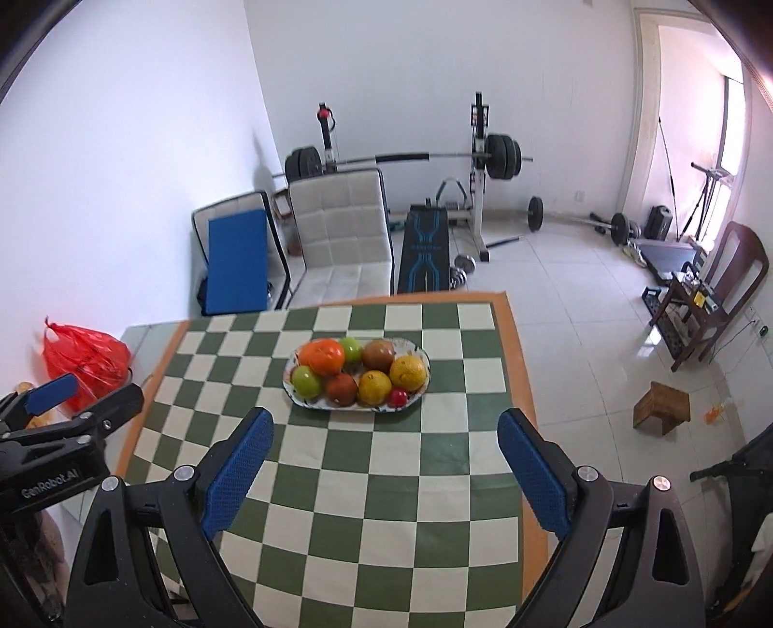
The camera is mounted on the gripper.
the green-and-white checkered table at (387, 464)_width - 0.077 metres
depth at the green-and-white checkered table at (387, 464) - 0.440 metres
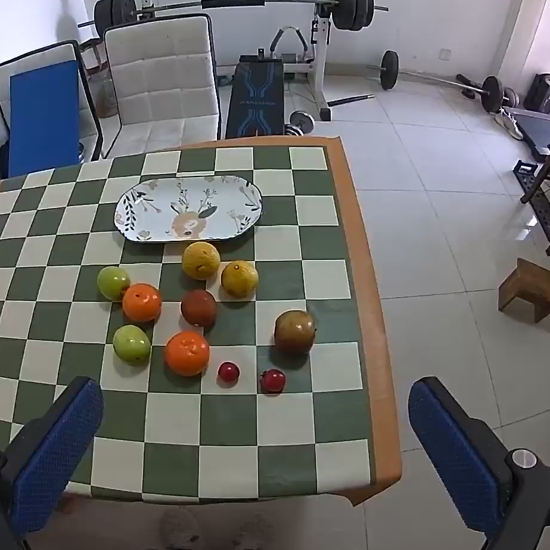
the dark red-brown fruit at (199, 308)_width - 0.055 metres
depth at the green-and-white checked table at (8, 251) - 0.648 metres
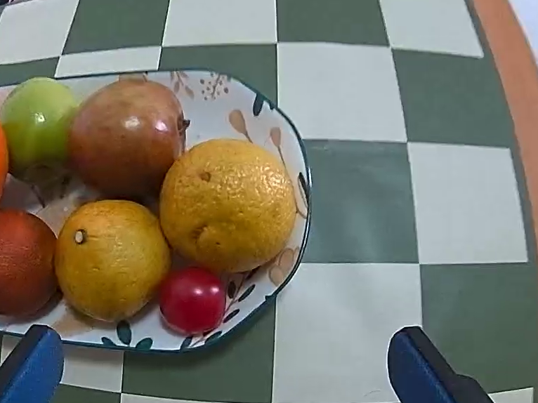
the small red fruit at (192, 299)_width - 0.032 metres
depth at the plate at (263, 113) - 0.231 metres
